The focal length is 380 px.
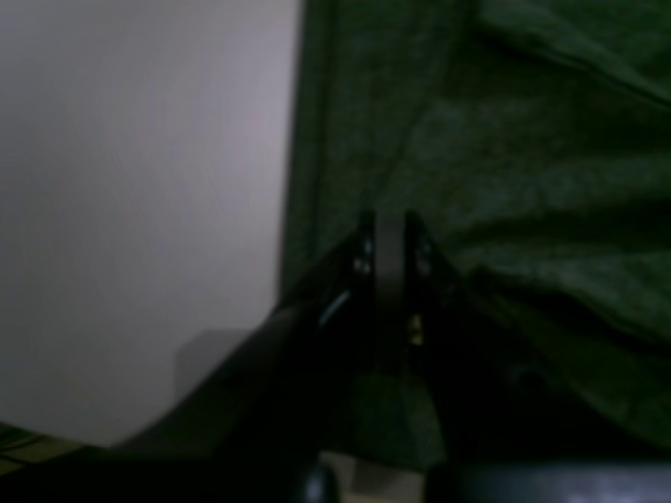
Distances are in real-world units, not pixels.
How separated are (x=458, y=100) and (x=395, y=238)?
66mm

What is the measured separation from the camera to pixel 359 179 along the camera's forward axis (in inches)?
5.46

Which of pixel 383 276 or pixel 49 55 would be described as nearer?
pixel 383 276

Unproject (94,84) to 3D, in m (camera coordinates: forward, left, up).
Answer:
(0.165, 0.095, 0.067)

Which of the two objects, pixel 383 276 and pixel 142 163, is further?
pixel 142 163

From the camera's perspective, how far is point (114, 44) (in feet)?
0.54

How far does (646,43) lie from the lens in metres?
0.12

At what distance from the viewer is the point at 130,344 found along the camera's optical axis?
158 millimetres

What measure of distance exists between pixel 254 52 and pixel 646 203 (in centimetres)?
15.0

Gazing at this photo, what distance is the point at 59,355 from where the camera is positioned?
16.6 centimetres

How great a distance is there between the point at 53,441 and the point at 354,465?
0.411ft

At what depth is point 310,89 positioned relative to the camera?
0.14 meters

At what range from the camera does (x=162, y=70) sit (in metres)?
0.16

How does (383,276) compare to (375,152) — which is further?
(375,152)

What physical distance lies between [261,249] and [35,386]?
111 millimetres

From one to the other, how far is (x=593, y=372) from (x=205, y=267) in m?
0.14

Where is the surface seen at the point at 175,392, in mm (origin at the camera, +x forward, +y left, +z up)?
(153, 60, -54)

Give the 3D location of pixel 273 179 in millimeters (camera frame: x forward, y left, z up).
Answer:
(145, 22, 26)

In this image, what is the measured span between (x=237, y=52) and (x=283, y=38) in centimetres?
1.9

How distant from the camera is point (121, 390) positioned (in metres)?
0.16

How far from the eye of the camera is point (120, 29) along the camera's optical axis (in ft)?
0.54
